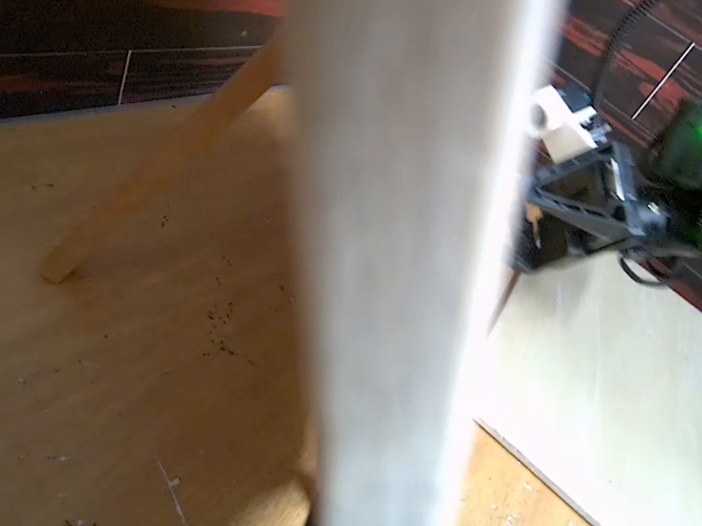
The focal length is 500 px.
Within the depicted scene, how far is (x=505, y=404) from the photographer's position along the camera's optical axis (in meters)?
0.404

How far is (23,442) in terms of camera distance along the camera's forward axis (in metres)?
0.250

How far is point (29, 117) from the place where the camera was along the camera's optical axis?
1.284 feet

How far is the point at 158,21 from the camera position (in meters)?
0.415

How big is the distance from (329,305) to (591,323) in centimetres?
56.9

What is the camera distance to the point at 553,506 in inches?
14.35

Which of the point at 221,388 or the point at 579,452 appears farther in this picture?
the point at 579,452

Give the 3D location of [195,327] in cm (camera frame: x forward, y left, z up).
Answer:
(33.2, 10.1, -3.9)

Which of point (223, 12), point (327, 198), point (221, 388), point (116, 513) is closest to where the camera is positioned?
point (327, 198)

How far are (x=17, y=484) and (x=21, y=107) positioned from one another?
0.900 ft

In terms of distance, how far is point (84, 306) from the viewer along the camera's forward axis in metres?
0.308

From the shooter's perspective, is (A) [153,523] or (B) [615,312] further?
(B) [615,312]

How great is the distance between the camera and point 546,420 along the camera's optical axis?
0.414m

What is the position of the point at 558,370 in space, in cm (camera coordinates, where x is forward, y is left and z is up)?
(46.2, -19.2, -9.2)

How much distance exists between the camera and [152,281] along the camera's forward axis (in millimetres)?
341

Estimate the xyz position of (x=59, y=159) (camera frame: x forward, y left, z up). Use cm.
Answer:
(37.7, 22.1, 7.5)

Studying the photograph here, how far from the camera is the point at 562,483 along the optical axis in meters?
0.377

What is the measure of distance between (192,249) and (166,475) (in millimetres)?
157

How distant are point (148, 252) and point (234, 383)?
0.111m

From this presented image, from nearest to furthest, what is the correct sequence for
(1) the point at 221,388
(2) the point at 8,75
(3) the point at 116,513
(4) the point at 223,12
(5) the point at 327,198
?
(5) the point at 327,198 < (3) the point at 116,513 < (1) the point at 221,388 < (2) the point at 8,75 < (4) the point at 223,12

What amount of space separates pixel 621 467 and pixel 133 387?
37.8cm

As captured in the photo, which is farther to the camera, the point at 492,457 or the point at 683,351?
the point at 683,351
